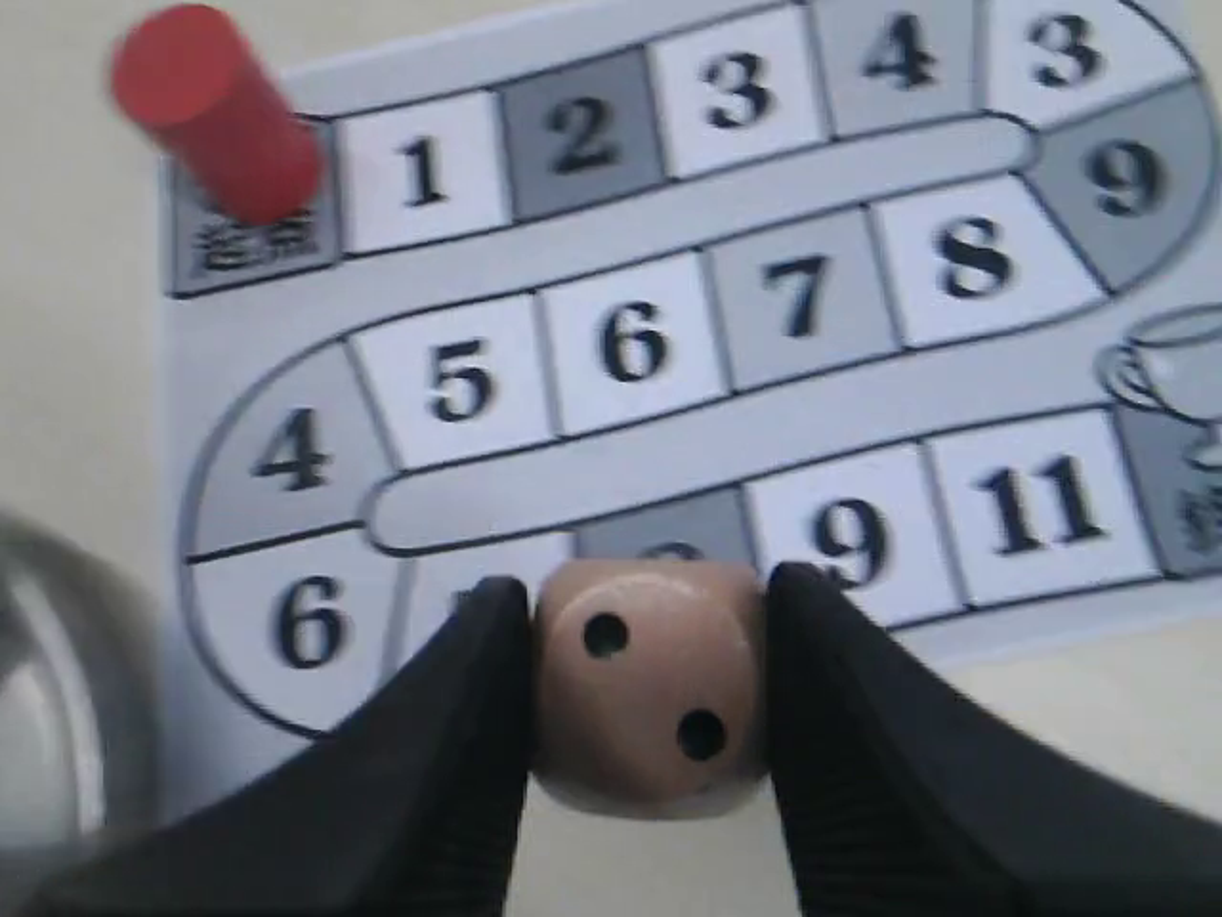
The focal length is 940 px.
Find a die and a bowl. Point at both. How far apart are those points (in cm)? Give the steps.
Die: pixel (650, 684), depth ≈ 10.1 cm
Bowl: pixel (58, 652), depth ≈ 22.2 cm
Offset across the image ≈ 13.6 cm
Depth offset = 22.2 − 10.1 = 12.1 cm
Total distance = √(offset across the image² + depth offset²) = √(13.6² + 12.1²) = 18.2 cm
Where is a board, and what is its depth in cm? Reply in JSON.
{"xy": [650, 325], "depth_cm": 25.8}
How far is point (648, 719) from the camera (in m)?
0.101
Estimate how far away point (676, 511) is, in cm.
24.4
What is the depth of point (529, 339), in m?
0.260
